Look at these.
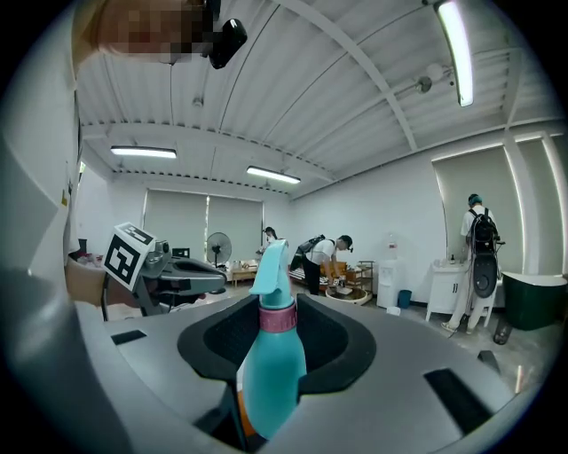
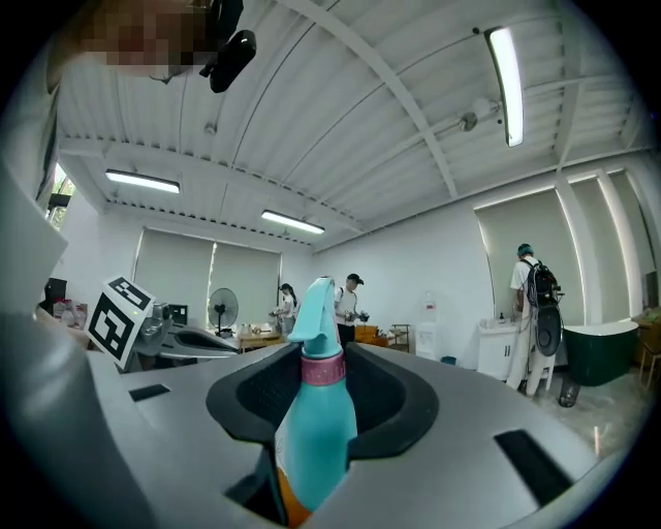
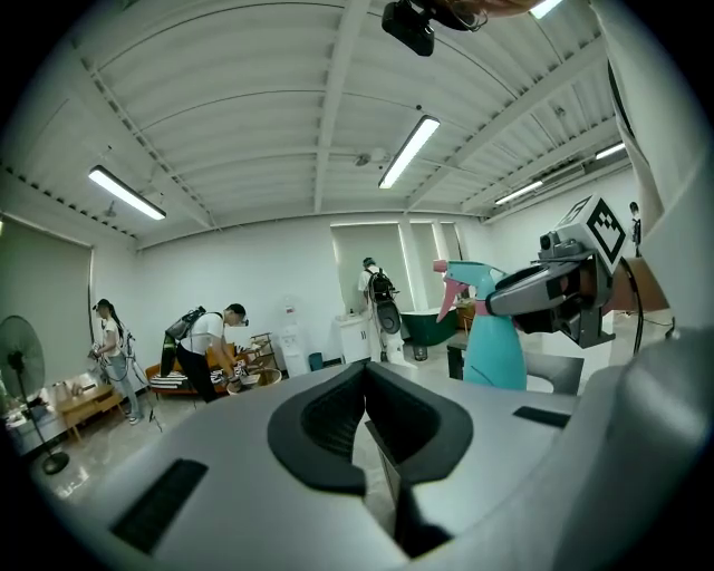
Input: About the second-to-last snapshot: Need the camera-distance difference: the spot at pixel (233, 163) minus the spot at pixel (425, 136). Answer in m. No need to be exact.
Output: The spot at pixel (233, 163) is 0.4 meters farther back.
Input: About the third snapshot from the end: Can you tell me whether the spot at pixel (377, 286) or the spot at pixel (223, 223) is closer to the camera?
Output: The spot at pixel (377, 286) is closer.
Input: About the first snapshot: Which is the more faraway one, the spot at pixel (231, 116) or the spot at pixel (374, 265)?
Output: The spot at pixel (374, 265) is further away.
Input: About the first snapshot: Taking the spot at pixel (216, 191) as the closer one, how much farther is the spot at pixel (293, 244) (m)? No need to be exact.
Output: Close to 1.0 meters.
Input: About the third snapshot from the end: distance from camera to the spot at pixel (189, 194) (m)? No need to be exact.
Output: That's 3.0 meters.
